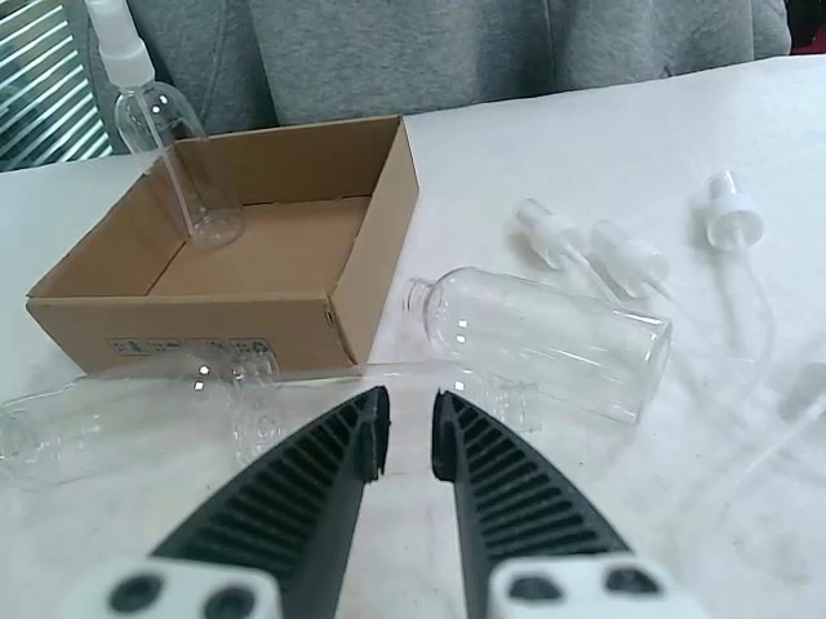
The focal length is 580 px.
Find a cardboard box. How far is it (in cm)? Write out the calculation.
Pixel: (376, 246)
Endpoints: (61, 259), (403, 240)
Span in the image = √((403 − 61)² + (259 − 240)²) = 343 px
True span ≈ 18.3 cm
Depth = focal length × true span ÷ span in the image = 580 × 18.3 ÷ 343 = 30.9 cm
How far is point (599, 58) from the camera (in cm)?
47.6
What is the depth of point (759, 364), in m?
0.231
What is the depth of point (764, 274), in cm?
27.2
